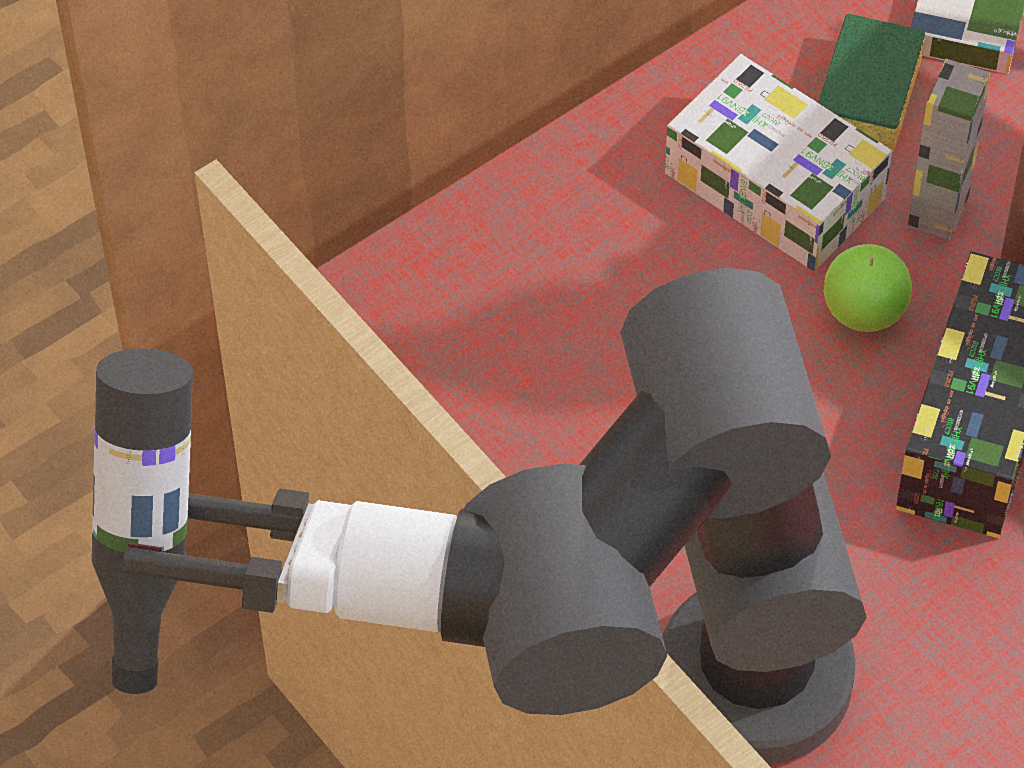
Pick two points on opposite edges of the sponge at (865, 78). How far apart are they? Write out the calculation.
Real size: about 7.1 cm
Edges: (829, 68), (911, 92)
Size in pixels = sqrt((911 - 829)^2 + (92 - 68)^2) = 85 px
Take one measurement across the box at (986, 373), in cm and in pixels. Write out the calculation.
Real size: about 20.9 cm
Edges: (945, 522), (1018, 264)
Size in pixels = sqrt((1018 - 945)^2 + (522 - 264)^2) = 268 px
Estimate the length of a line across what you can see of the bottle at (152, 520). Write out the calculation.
Real size: about 5.9 cm
Edges: (92, 519), (186, 522)
Size in pixels = sqrt((186 - 92)^2 + (522 - 519)^2) = 94 px
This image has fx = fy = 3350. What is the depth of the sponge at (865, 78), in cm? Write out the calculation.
Depth = focal length * real size / size in pixels = 3350 * 7.1 / 85 = 279.8 cm
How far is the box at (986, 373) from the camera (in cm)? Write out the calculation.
Depth = focal length * real size / size in pixels = 3350 * 20.9 / 268 = 261.2 cm
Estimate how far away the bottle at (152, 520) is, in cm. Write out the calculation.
Depth = focal length * real size / size in pixels = 3350 * 5.9 / 94 = 210.3 cm
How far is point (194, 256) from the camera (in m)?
2.899
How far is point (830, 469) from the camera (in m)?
2.587
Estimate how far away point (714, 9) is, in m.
3.184
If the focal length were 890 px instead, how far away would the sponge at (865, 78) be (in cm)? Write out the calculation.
Depth = focal length * real size / size in pixels = 890 * 7.1 / 85 = 74.3 cm
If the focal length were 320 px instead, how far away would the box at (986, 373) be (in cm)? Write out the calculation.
Depth = focal length * real size / size in pixels = 320 * 20.9 / 268 = 25.0 cm
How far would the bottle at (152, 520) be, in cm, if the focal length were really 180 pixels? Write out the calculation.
Depth = focal length * real size / size in pixels = 180 * 5.9 / 94 = 11.3 cm
